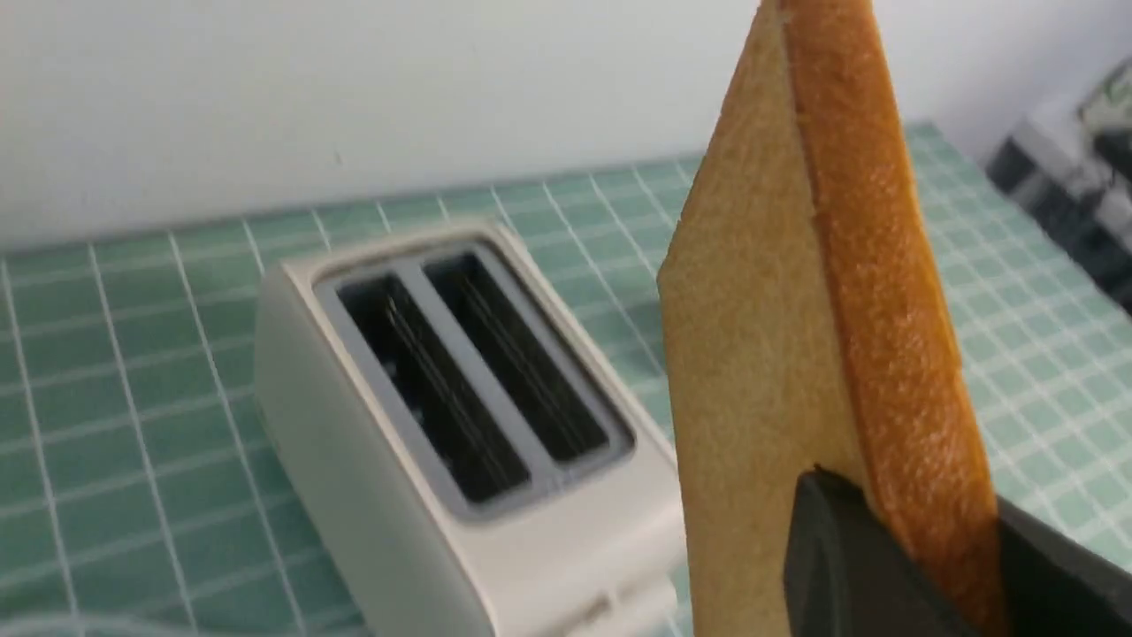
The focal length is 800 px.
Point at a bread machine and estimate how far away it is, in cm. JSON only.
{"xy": [336, 460], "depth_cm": 36.5}
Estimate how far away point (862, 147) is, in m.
0.105
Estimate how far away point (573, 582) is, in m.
0.323
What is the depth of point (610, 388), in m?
0.380
